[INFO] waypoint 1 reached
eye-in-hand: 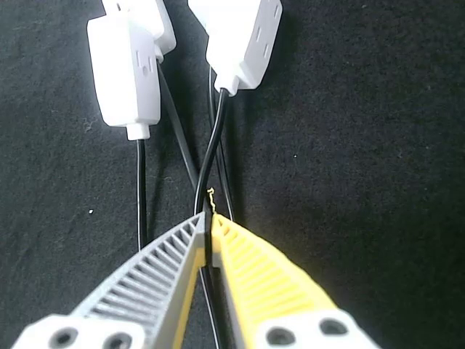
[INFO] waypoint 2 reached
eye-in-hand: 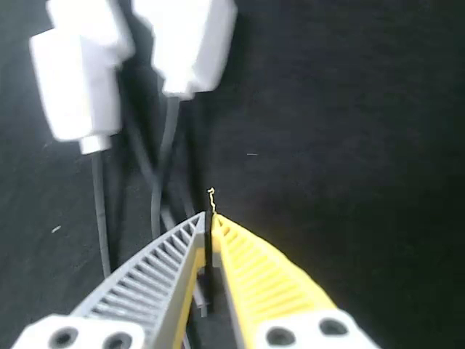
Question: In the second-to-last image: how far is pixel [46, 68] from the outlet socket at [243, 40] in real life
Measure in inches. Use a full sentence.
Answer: The vector from the outlet socket at [243, 40] to pixel [46, 68] has a length of 5.8 in.

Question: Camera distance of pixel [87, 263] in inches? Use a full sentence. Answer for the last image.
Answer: From where the picture was taken, pixel [87, 263] is about 6.6 in away.

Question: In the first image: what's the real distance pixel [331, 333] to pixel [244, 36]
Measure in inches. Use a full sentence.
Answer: Measured point to point, pixel [331, 333] and pixel [244, 36] are 4.5 in apart.

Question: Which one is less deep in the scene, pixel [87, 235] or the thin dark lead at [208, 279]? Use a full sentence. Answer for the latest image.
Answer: Checking pixel [87, 235] against the thin dark lead at [208, 279], the one with less depth is the thin dark lead at [208, 279].

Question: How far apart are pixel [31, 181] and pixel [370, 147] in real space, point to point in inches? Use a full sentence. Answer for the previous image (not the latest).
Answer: The Euclidean distance from pixel [31, 181] to pixel [370, 147] measures 7.4 in.

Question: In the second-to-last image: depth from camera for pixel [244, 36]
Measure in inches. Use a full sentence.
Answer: The range from the camera to pixel [244, 36] is 5.5 in.

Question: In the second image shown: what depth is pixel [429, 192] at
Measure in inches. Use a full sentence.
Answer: From where the picture was taken, pixel [429, 192] is about 5.0 in away.

